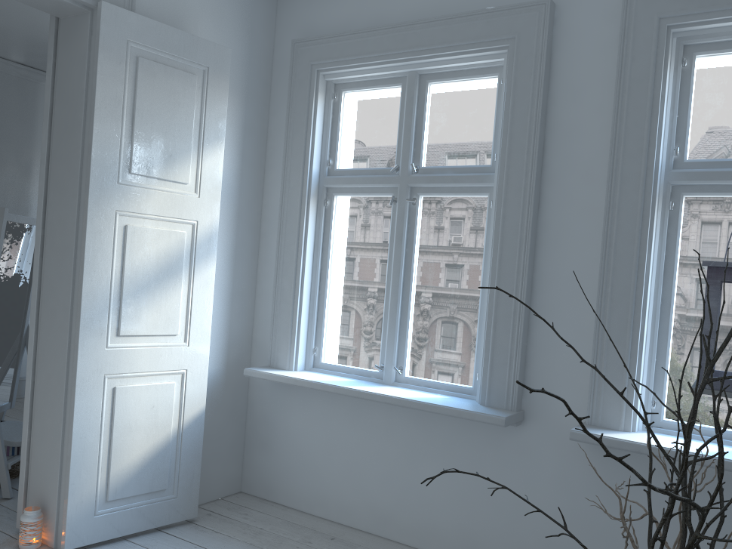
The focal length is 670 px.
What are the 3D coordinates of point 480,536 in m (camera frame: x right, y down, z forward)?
(0.52, 1.19, 3.02)

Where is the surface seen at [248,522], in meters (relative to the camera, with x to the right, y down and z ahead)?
(-0.59, 1.25, 3.35)

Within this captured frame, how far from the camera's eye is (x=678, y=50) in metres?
2.70

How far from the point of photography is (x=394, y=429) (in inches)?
129

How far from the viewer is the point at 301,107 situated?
3613mm

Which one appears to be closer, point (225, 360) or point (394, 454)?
point (394, 454)

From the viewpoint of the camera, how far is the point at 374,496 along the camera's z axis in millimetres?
3332

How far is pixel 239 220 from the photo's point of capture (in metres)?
3.67

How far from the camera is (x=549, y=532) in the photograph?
9.37ft

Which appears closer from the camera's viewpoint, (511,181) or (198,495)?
(511,181)

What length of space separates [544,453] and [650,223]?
106 cm

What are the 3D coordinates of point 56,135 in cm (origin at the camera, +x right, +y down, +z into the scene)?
(-136, -61, 296)

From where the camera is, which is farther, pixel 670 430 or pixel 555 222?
pixel 555 222

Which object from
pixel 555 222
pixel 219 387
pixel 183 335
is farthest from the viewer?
pixel 219 387

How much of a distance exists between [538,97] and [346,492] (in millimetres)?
2132

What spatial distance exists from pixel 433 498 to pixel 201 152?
1.99m

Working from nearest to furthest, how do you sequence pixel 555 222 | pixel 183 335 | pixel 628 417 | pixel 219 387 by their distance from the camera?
pixel 628 417
pixel 555 222
pixel 183 335
pixel 219 387

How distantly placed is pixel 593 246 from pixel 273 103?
197 cm

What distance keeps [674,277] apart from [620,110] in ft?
2.32

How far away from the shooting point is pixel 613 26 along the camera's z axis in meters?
2.82

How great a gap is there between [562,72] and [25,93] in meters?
4.71

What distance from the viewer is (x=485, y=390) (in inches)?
117

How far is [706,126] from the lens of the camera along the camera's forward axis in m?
2.68
